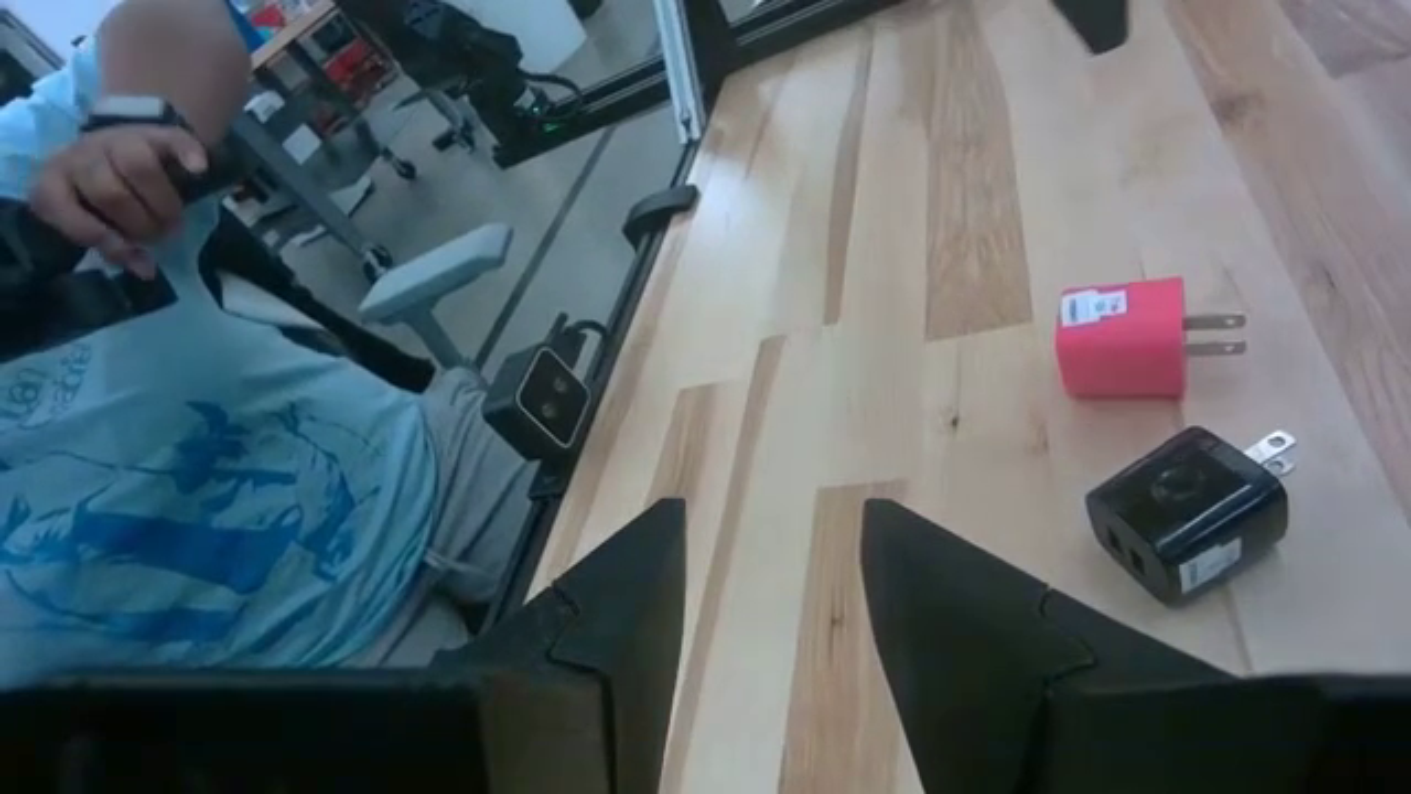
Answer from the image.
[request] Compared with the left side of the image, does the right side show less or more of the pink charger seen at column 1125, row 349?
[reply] More.
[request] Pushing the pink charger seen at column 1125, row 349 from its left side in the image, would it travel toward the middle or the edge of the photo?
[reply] The edge.
